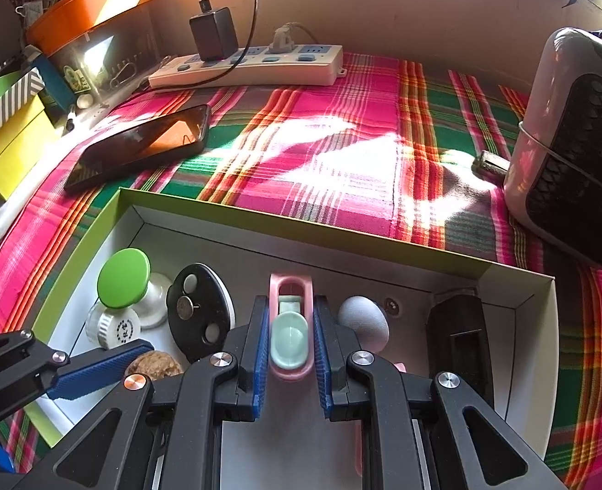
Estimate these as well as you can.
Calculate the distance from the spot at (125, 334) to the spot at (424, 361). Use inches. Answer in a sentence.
distance from the spot at (125, 334) to the spot at (424, 361) is roughly 5.6 inches
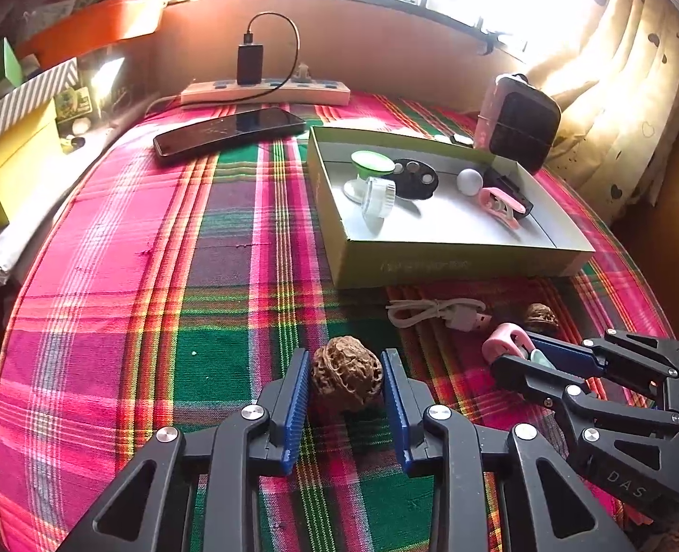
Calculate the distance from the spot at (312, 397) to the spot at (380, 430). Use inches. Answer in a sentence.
distance from the spot at (312, 397) to the spot at (380, 430) is roughly 1.3 inches
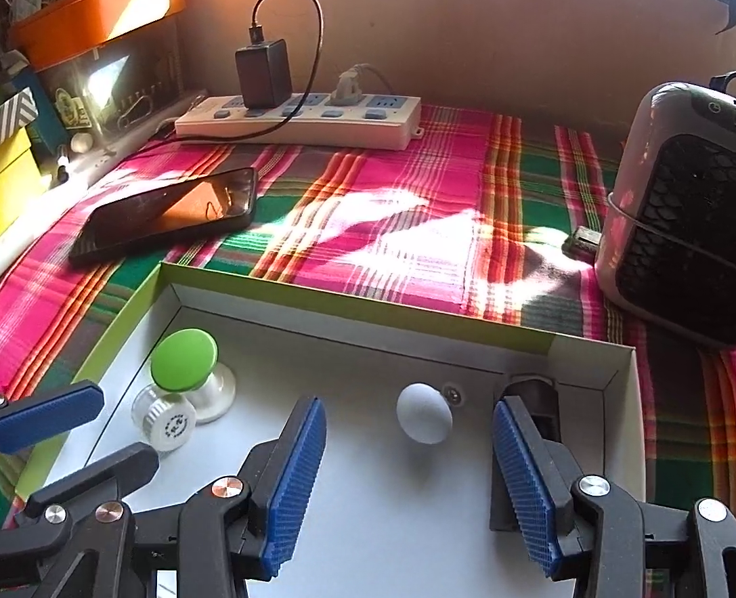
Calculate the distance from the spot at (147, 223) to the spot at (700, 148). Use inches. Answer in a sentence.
distance from the spot at (147, 223) to the spot at (700, 148) is roughly 13.5 inches
